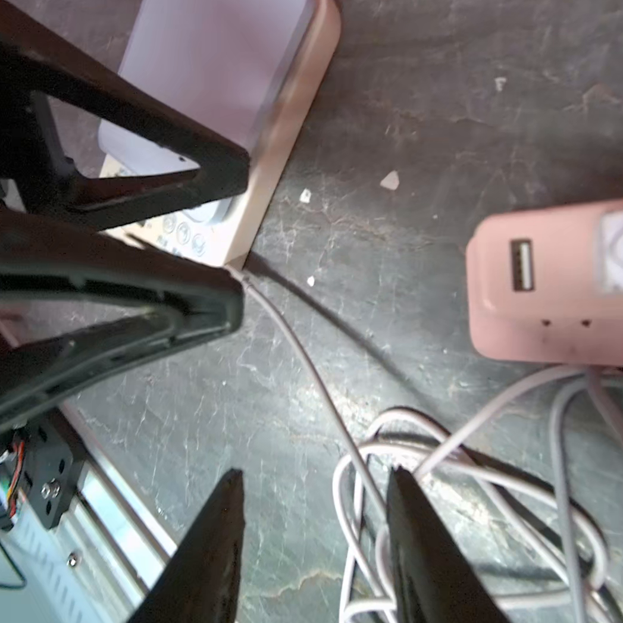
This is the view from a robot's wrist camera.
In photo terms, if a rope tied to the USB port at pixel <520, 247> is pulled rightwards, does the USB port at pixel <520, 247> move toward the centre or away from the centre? away from the centre
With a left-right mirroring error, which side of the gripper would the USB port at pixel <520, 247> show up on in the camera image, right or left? left
